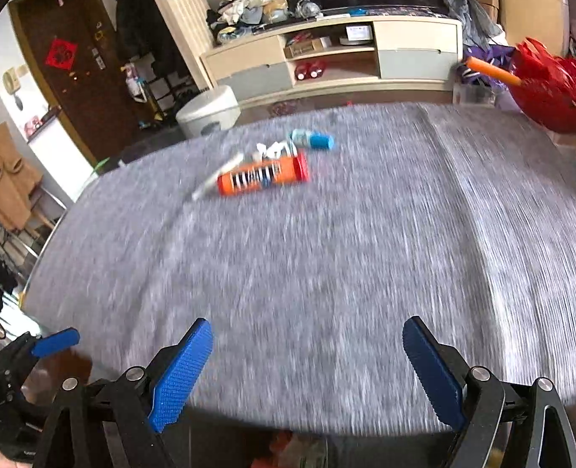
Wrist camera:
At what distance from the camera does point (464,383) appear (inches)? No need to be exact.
~2 in.
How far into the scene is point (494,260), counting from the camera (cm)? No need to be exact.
~15 cm.
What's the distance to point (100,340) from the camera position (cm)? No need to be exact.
~22 cm.
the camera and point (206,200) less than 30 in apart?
Yes.
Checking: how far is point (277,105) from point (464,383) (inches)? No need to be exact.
~20 in.
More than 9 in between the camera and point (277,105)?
Yes.
